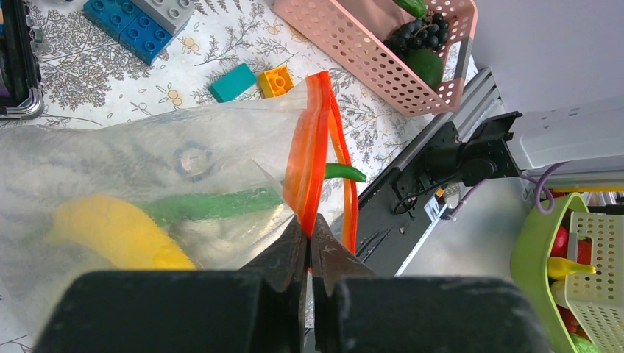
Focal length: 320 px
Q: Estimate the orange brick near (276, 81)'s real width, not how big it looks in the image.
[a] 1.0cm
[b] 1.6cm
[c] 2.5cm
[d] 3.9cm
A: [d] 3.9cm
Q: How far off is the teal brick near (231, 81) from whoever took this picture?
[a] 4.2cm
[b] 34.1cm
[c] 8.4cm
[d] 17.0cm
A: [b] 34.1cm
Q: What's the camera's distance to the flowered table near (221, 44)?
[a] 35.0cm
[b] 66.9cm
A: [a] 35.0cm
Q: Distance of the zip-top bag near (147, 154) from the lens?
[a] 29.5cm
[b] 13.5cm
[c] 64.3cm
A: [a] 29.5cm
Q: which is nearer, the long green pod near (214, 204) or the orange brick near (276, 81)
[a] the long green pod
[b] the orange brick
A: [a] the long green pod
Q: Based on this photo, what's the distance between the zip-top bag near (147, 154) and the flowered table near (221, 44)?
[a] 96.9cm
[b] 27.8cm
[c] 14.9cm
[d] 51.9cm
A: [c] 14.9cm
